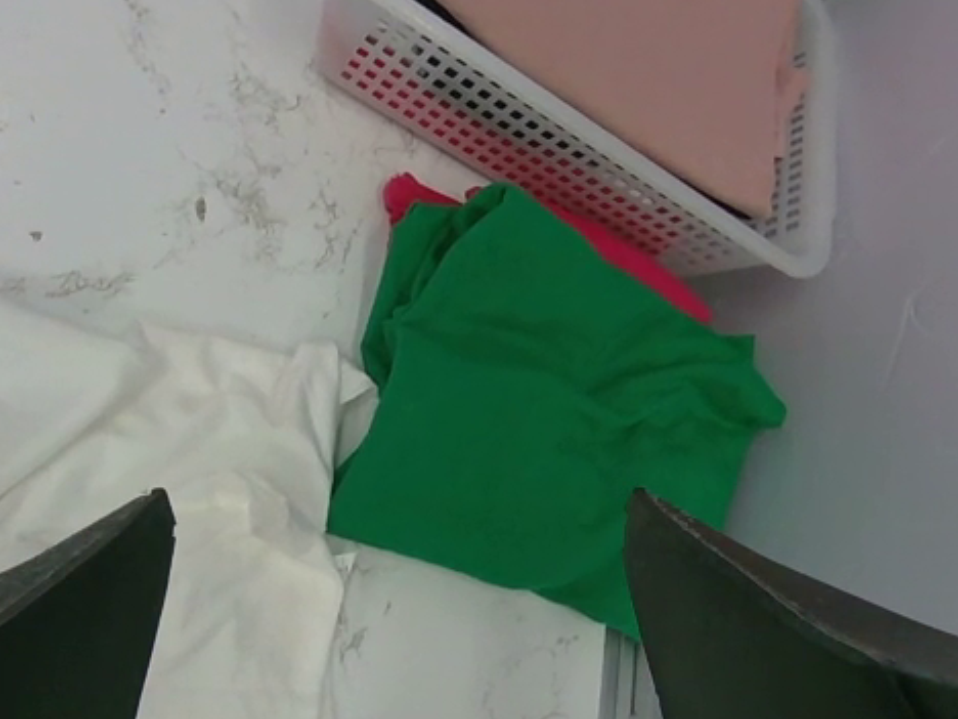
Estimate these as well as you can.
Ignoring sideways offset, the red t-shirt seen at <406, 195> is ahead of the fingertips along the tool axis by 30.2 centimetres.
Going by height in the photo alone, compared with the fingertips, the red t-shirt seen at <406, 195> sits higher.
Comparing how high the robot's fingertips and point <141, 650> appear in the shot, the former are higher.
